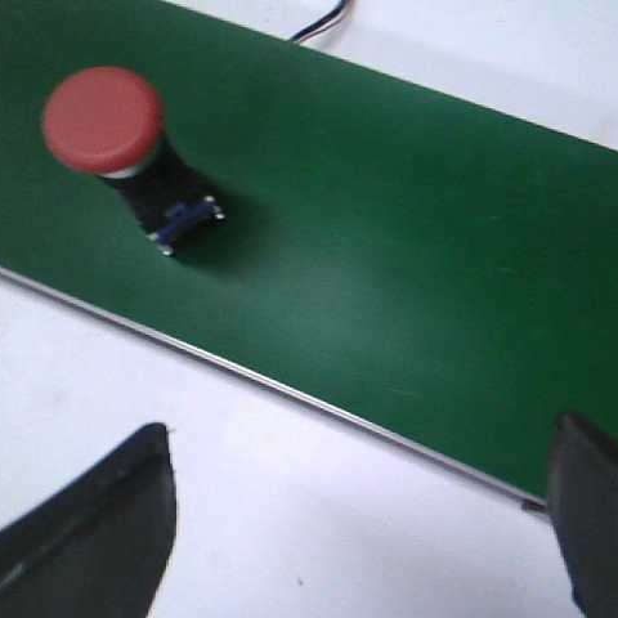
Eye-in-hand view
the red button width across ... 1.4 in.
